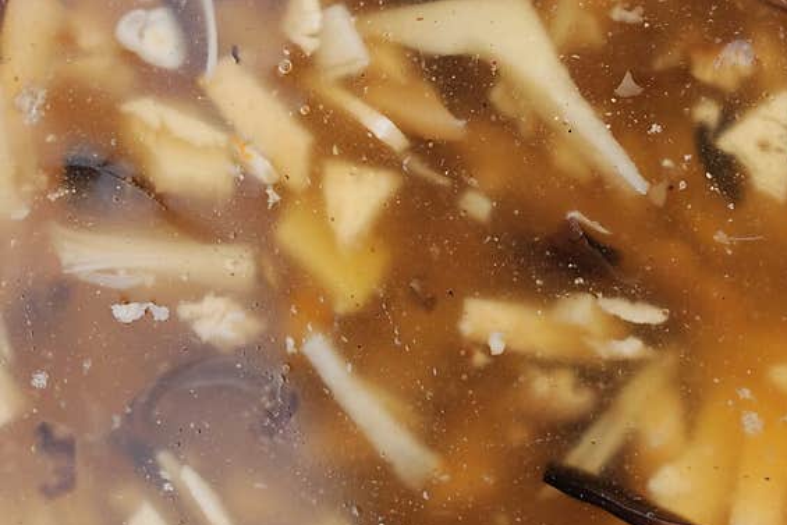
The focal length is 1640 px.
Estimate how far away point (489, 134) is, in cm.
16.2
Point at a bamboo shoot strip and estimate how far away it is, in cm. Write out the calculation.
Location: (371, 414)
Endpoints: (307, 339), (426, 479)
Apparent size = sqrt((426 - 307)^2 + (479 - 339)^2) = 184 px
True size: about 1.8 cm
Depth = focal length * true size / apparent size = 1640 * 1.8 / 184 = 16.0 cm
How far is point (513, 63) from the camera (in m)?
0.162
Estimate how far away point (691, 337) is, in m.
0.161
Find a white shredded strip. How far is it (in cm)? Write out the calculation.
Location: (516, 63)
Endpoints: (399, 7), (647, 183)
Apparent size = sqrt((647 - 399)^2 + (183 - 7)^2) = 304 px
True size: about 3.0 cm
Depth = focal length * true size / apparent size = 1640 * 3.0 / 304 = 16.2 cm
